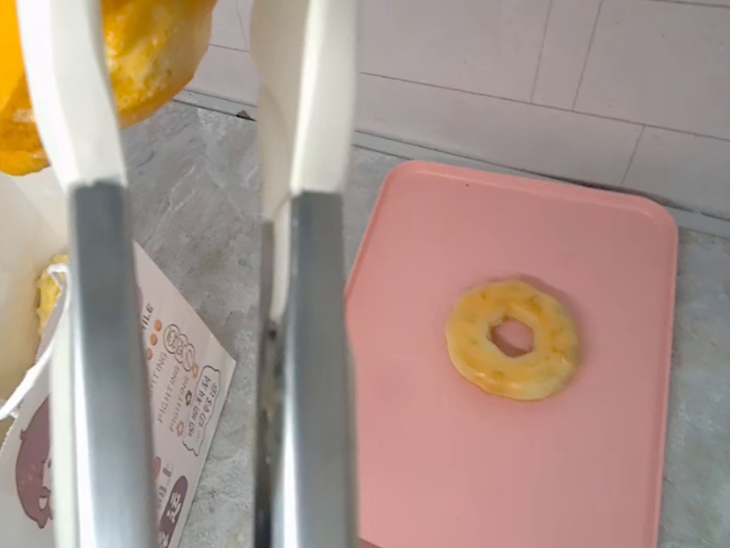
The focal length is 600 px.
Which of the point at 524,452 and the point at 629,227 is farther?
the point at 629,227

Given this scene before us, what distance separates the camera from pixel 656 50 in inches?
22.20

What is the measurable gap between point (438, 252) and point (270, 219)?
576mm

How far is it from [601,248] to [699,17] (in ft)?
0.653

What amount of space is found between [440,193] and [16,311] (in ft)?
1.460

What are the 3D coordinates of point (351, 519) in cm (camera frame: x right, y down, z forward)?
(-0.2, 2.4, 6.7)

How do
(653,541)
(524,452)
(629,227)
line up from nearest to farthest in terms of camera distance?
(653,541), (524,452), (629,227)

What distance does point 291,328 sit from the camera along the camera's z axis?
67mm

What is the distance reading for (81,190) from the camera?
0.192ft

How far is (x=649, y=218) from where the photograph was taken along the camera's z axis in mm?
648

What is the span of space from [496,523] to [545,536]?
34mm

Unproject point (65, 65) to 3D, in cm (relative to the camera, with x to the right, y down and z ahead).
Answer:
(-3.3, -2.1, 5.8)

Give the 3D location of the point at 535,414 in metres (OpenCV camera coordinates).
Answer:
(0.131, 0.108, 0.561)

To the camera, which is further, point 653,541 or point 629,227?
point 629,227

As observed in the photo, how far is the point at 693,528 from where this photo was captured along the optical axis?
0.524 meters

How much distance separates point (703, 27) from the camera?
21.08 inches

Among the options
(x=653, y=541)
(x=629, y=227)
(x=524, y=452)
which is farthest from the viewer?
(x=629, y=227)

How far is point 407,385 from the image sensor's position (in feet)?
1.884

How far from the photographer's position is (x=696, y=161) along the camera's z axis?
641mm

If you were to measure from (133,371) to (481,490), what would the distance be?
507 mm

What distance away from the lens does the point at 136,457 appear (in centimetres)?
5.8

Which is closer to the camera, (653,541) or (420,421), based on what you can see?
(653,541)

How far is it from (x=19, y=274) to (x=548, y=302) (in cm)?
44.8
